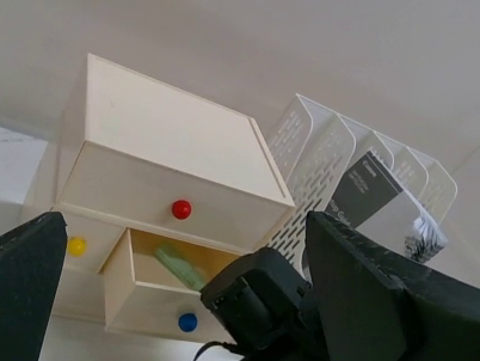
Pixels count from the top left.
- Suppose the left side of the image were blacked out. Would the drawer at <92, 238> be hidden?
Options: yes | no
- yes
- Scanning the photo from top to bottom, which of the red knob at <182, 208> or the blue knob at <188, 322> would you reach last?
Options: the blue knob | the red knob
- the blue knob
